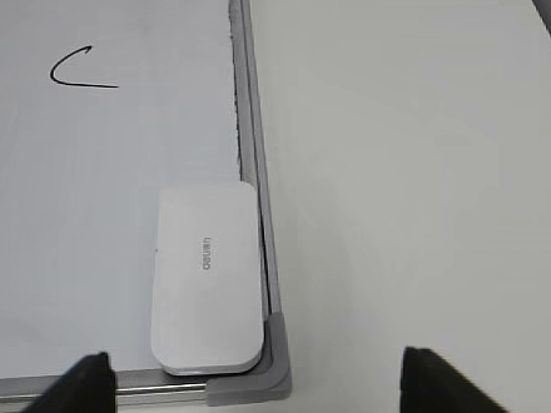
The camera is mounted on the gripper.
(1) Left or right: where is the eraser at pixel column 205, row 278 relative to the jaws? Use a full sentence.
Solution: With the gripper as reference, the eraser at pixel column 205, row 278 sits to the left.
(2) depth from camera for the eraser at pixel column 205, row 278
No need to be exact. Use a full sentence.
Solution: The distance between the lens and the eraser at pixel column 205, row 278 is 355 millimeters.
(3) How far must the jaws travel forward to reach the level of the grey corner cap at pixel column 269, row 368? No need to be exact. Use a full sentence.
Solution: The axial distance from the jaws to the grey corner cap at pixel column 269, row 368 is 174 millimeters.
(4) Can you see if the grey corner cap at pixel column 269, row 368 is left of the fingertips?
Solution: No
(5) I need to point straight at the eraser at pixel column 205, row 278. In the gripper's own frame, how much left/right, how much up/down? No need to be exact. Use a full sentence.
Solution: The alignment correction needed for the eraser at pixel column 205, row 278 in the tool frame is 24 millimeters left and 81 millimeters down.
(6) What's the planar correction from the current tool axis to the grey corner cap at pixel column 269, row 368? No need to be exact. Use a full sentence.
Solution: To line the gripper up with the grey corner cap at pixel column 269, row 368 in its own frame, it should move 11 millimeters right and 112 millimeters down.
